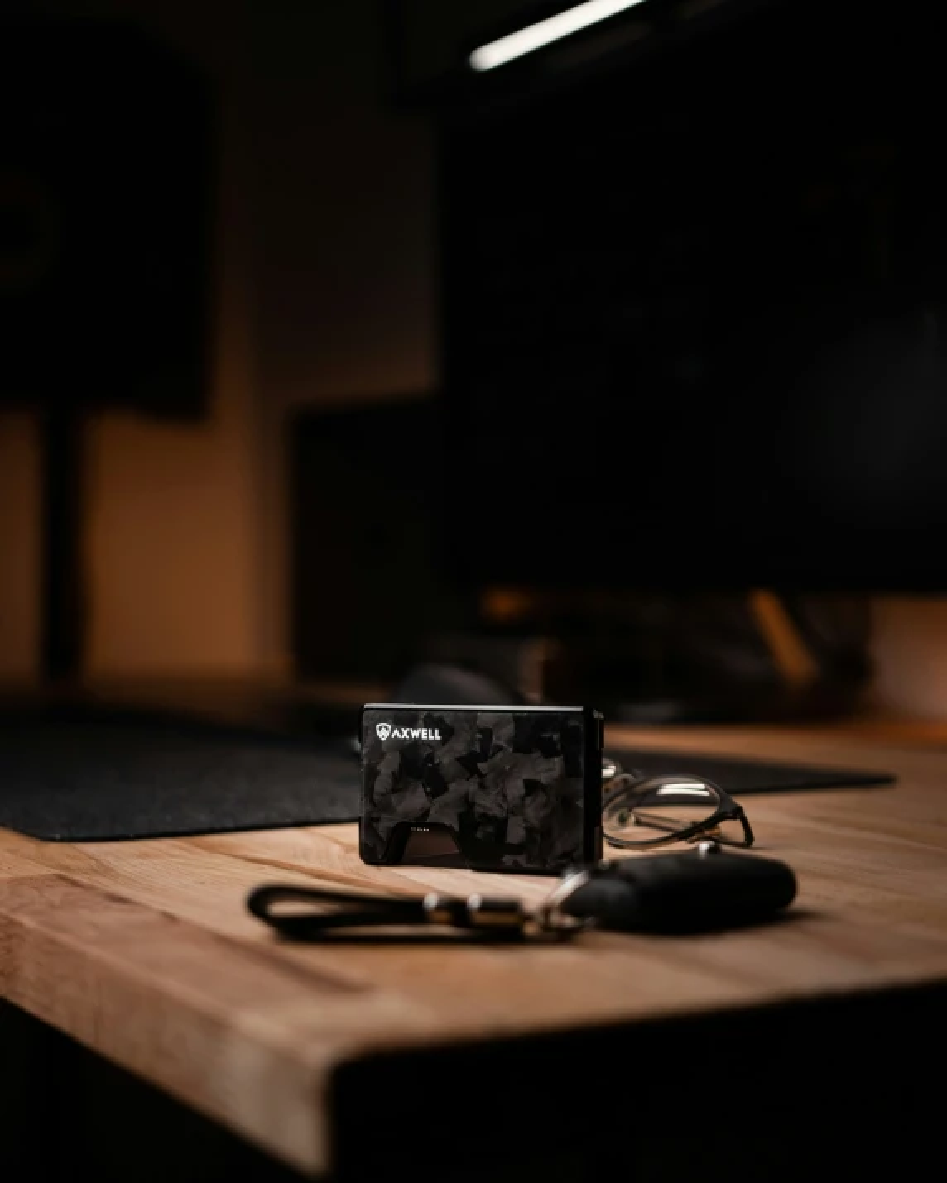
Query: need distance the keychain at [565, 907] to the black leather key fob at [684, 892]
Tell me briefly.
Result: That's roughly 3.7 cm.
Query: The eyeglasses at [669, 811] and the keychain at [565, 907]: which one is nearer to the camera? Tell me briefly.
Result: The keychain, it seems.
Query: Which one is deeper in the image, the black leather key fob at [684, 892] or pixel [393, 743]? Tell me briefly.
Result: Pixel [393, 743], I'd say.
